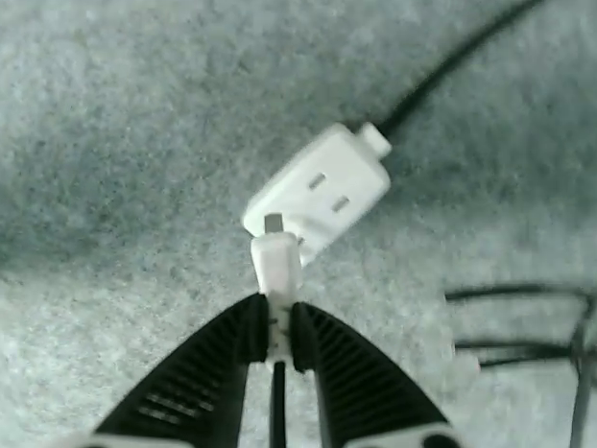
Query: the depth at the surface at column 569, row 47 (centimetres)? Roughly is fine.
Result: Somewhere near 15 centimetres.
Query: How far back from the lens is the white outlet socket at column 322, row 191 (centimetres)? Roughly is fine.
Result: Its depth is about 15 centimetres.
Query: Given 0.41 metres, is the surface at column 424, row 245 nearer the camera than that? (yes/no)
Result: Yes
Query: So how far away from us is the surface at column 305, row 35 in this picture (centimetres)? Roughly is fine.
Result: About 15 centimetres.
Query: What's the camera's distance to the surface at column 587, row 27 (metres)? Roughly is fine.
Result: 0.15 metres.
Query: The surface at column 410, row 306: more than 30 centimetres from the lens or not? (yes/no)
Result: No
